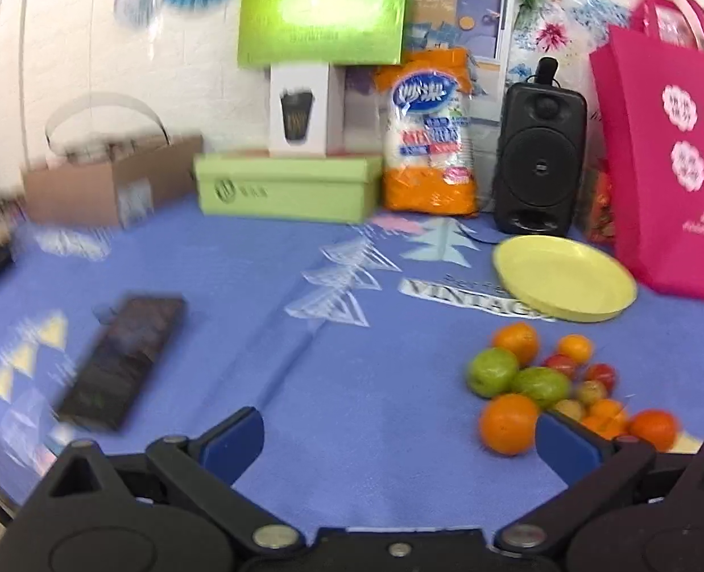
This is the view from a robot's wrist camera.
Which of the point at (578, 255) and the point at (691, 338) is the camera farther from? The point at (578, 255) is deeper.
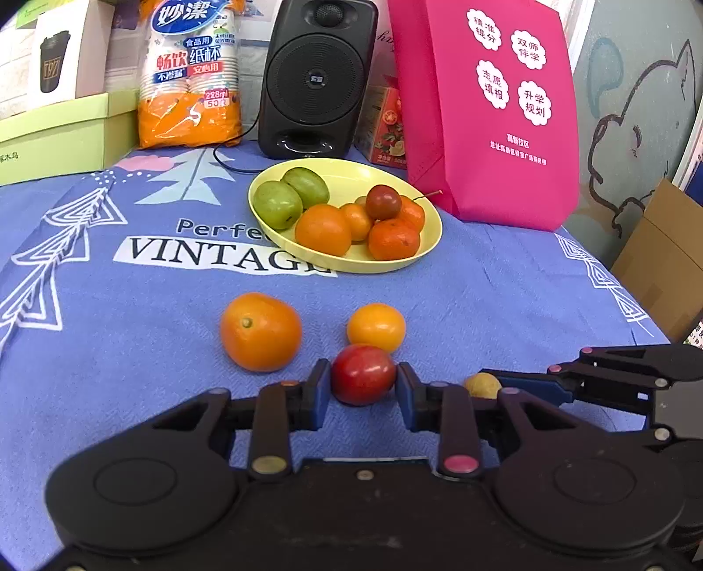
Which of the point at (124, 306) and the point at (160, 68) is the camera farther from? The point at (160, 68) is deeper.
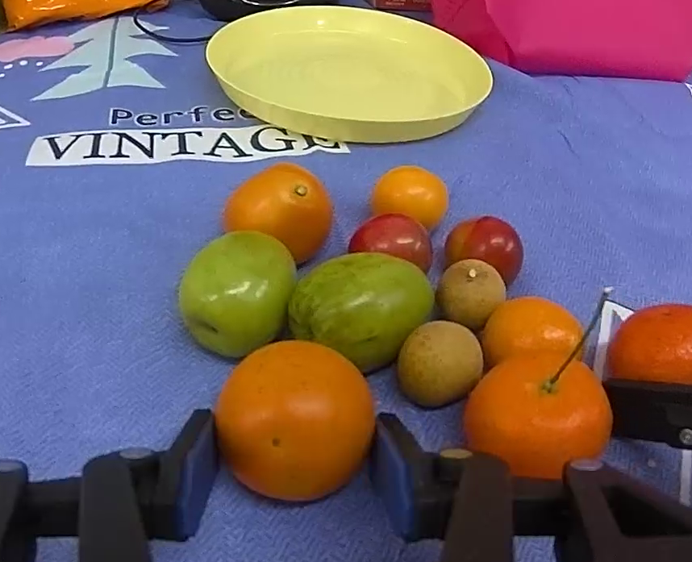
Which of the point at (103, 410) and the point at (340, 36) is the camera farther from? The point at (340, 36) is deeper.
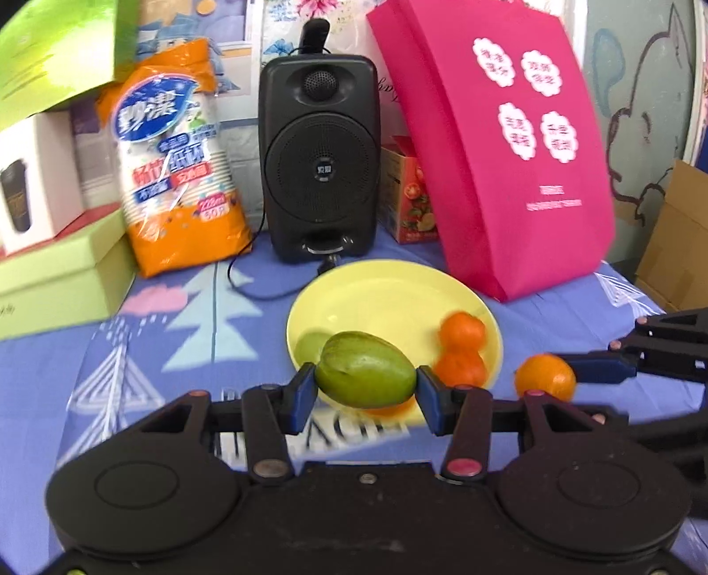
Which of the point at (355, 372) and the point at (424, 350) is the camera farther from? The point at (424, 350) is deeper.
